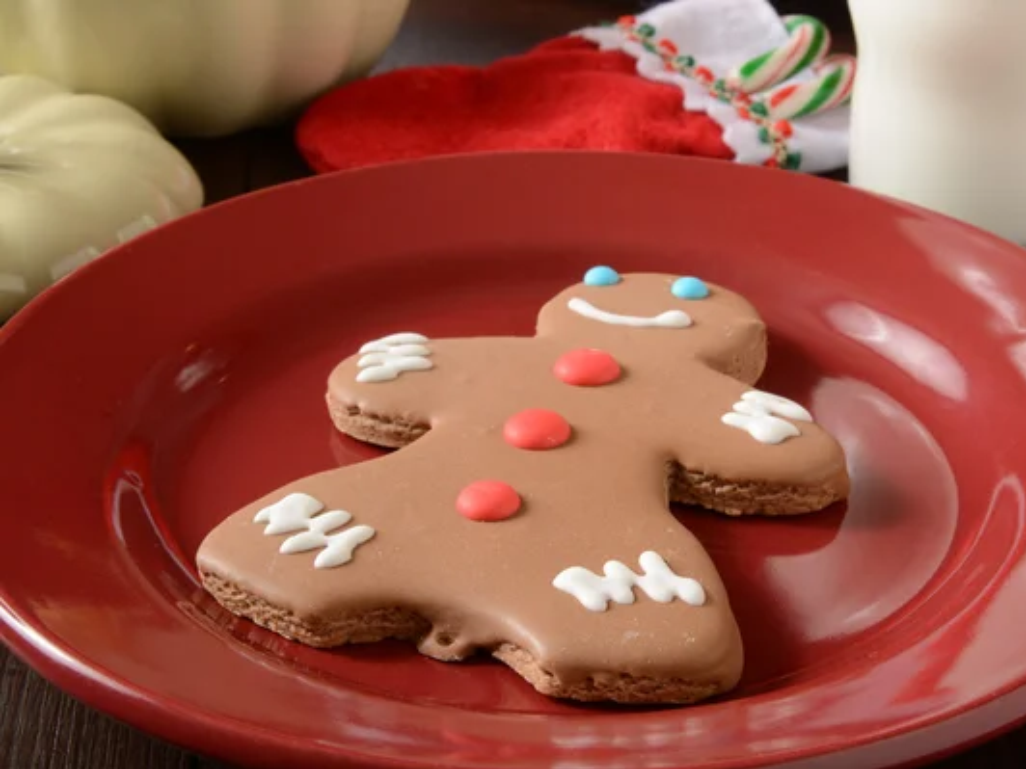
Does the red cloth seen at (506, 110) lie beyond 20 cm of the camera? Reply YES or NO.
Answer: YES.
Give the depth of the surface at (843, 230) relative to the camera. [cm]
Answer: 45.0 cm.
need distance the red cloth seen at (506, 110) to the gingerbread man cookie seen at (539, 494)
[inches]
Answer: 7.6 in.
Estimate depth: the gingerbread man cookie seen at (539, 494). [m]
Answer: 0.366 m.
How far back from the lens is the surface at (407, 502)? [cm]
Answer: 36.4 cm.
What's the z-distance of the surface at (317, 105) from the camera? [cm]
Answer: 52.9 cm.
